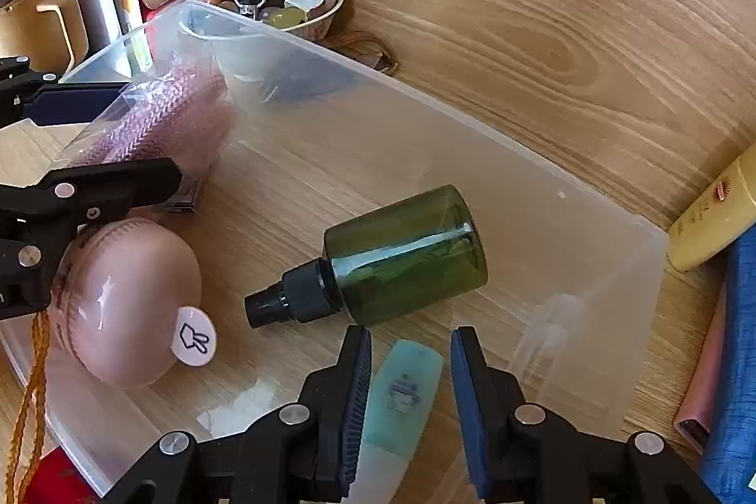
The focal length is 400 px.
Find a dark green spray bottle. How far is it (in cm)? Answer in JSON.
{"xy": [407, 260], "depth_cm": 13.9}
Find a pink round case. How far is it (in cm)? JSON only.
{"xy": [132, 304], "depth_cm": 10.0}
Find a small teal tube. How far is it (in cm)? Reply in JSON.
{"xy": [401, 407], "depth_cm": 13.2}
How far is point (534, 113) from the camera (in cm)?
24.2
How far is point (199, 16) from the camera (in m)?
0.171
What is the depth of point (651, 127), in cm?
20.6
